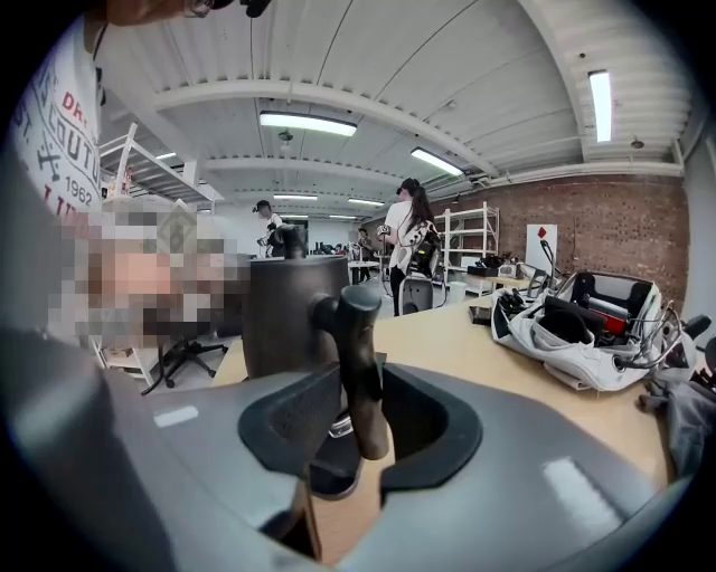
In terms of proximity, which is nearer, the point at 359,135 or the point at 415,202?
the point at 415,202

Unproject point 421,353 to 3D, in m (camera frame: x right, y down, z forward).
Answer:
(0.117, 0.136, 0.303)

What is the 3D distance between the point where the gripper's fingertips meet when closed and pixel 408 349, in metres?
0.251

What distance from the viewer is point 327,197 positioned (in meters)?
4.567

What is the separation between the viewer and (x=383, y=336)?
0.372 m

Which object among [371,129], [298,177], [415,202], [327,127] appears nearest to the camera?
[415,202]

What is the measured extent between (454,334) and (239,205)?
5991 mm

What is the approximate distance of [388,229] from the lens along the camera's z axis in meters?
1.359

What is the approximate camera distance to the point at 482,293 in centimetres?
313.3

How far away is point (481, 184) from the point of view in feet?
9.697

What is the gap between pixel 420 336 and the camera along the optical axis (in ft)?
1.207

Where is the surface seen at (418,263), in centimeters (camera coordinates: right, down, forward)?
(47.2, -16.4, 132.2)

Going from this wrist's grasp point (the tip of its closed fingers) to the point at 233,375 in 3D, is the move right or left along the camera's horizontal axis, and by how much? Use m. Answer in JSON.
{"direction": "left", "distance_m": 0.197}

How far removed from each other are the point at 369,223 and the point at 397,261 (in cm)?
402.0

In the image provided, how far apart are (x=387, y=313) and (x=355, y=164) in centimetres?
324.8

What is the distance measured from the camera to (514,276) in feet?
4.255

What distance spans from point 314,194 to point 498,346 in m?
5.229

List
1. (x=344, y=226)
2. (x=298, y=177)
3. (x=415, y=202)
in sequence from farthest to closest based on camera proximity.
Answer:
(x=344, y=226)
(x=298, y=177)
(x=415, y=202)

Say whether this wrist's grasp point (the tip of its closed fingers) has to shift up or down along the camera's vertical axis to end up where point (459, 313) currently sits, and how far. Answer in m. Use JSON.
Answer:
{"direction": "down", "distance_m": 0.042}

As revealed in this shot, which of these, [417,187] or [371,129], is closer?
[417,187]

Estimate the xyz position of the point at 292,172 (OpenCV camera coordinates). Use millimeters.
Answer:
(-1593, -2594, 3385)

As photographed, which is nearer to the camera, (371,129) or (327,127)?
(327,127)

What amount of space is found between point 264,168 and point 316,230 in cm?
223.8

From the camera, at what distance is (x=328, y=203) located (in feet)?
15.207

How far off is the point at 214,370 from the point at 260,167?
3556 mm

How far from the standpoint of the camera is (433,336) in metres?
0.361

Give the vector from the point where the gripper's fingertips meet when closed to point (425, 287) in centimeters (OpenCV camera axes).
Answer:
(52.5, -1.8, 119.1)
